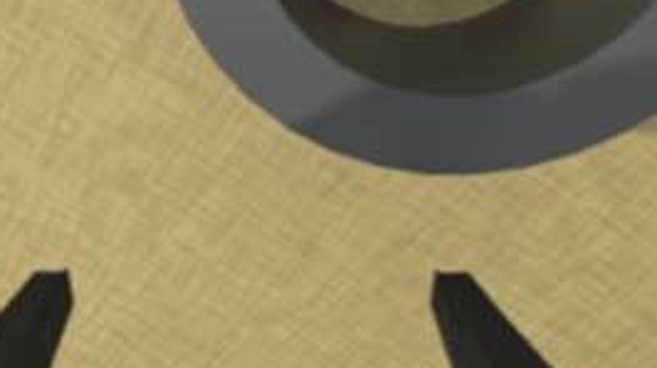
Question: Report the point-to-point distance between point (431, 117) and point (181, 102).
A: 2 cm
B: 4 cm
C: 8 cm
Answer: C

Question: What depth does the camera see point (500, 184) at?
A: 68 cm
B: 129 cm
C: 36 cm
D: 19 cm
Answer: D

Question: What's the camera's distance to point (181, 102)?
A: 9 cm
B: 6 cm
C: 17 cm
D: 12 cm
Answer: C

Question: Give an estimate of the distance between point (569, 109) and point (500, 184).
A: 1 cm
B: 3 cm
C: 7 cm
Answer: C

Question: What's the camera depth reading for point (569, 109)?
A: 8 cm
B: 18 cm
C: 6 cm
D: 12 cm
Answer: D

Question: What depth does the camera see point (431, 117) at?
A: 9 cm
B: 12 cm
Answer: B

